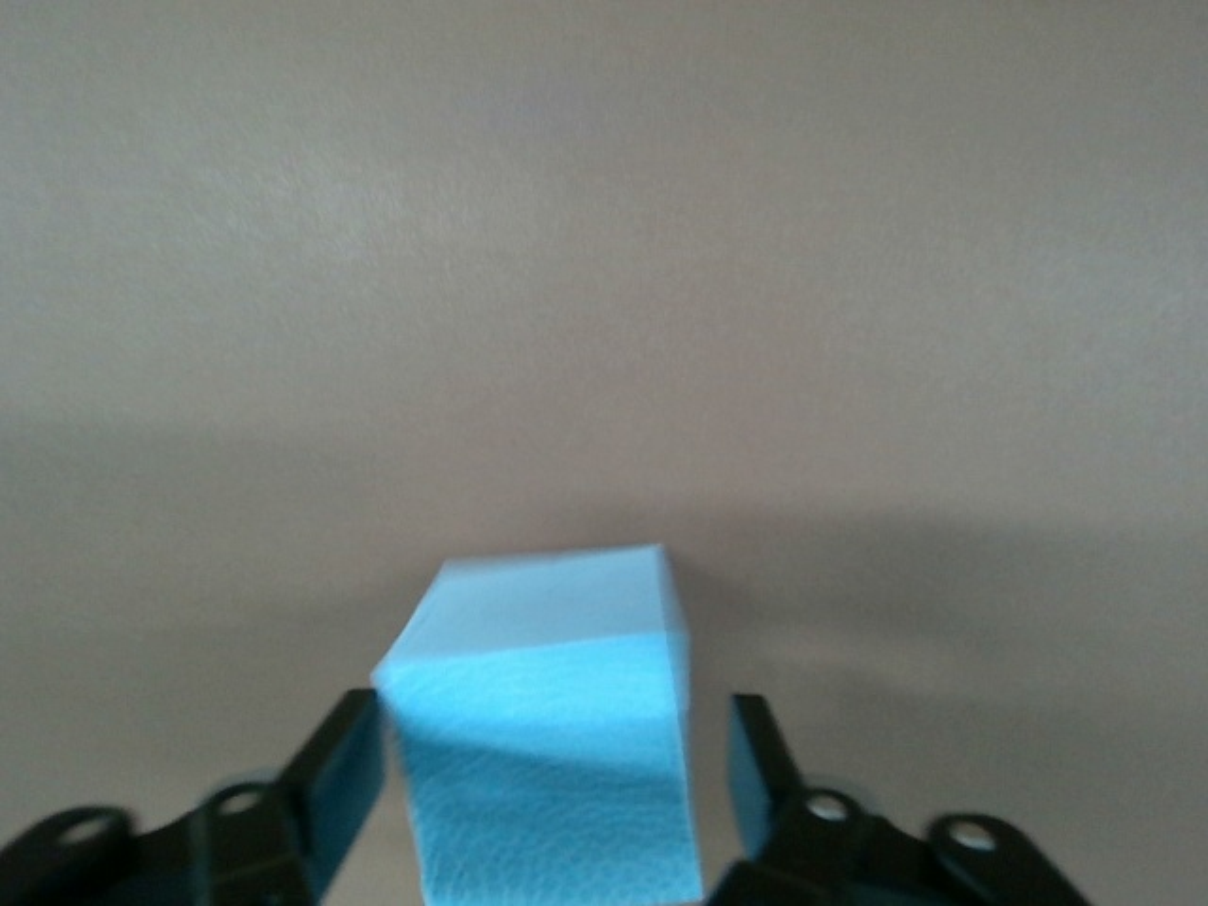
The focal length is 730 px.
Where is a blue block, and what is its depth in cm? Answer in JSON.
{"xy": [531, 684], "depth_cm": 13.4}
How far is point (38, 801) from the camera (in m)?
0.211
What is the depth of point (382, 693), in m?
0.138
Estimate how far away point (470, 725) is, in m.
0.135
